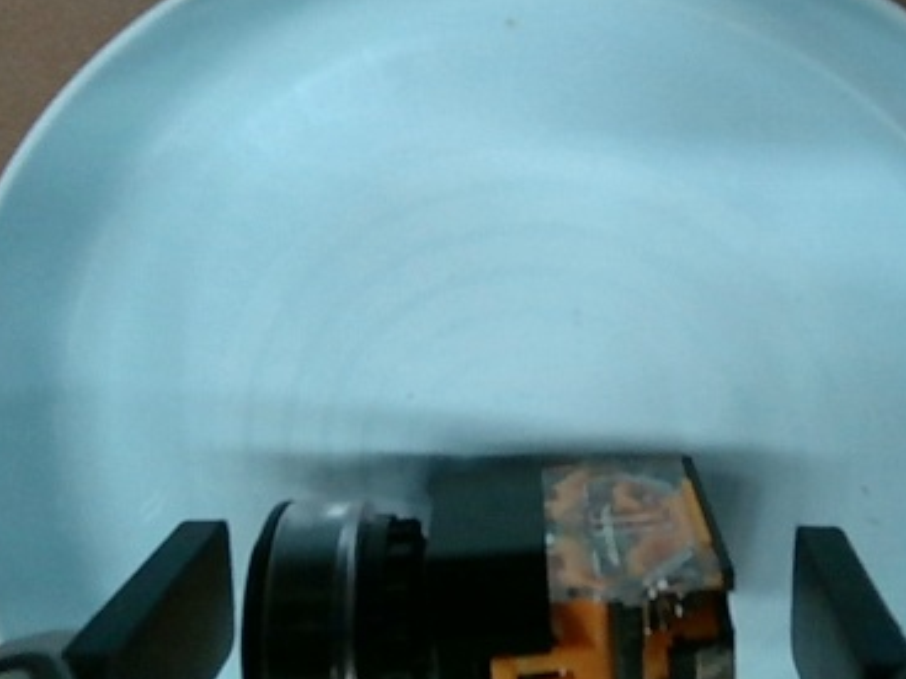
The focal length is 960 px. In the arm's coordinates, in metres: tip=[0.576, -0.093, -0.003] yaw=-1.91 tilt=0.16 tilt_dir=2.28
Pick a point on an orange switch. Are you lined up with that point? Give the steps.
Orange switch: pixel (518, 613)
Going straight down, the gripper lands at: (511, 577)
Error right in the image ≈ 0.006 m
Error up in the image ≈ 0.017 m (as if seen from straight overhead; perspective puts the point's pixel below the landing spot)
Image right, in the arm's axes = (cos(yaw), sin(yaw)) = (cos(-1.91), sin(-1.91)) = (-0.333, -0.943)
Image up, in the arm's axes = (-sin(yaw), cos(yaw)) = (0.943, -0.333)
Move = error right × image right + error up × image up = 0.006 × (-0.333, -0.943) + 0.017 × (0.943, -0.333) = (0.014, -0.011) m
Target = tip + move = (0.576, -0.093) + (0.014, -0.011) = (0.590, -0.104) m
Length of the move = √(0.014² + (-0.011)²) = 0.018 m
Lined up (within 0.02 m)? 0.018 < 0.02, so yes
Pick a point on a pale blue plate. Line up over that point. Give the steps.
Pale blue plate: pixel (518, 161)
Going straight down, the gripper lands at: (511, 577)
Error right in the image ≈ 0.005 m
Error up in the image ≈ 0.074 m
Image right, in the arm's axes = (cos(yaw), sin(yaw)) = (cos(-1.91), sin(-1.91)) = (-0.333, -0.943)
Image up, in the arm's axes = (-sin(yaw), cos(yaw)) = (0.943, -0.333)
Move = error right × image right + error up × image up = 0.005 × (-0.333, -0.943) + 0.074 × (0.943, -0.333) = (0.068, -0.029) m
Target = tip + move = (0.576, -0.093) + (0.068, -0.029) = (0.644, -0.122) m
Length of the move = √(0.068² + (-0.029)²) = 0.074 m
Lined up already (within 0.02 m)? 0.074 ≥ 0.02, so no
